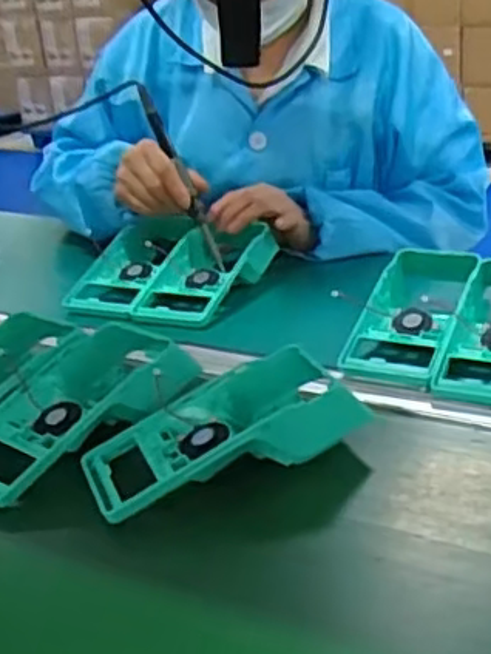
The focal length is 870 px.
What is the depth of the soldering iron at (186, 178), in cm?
88.4
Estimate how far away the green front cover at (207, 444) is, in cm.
57.9
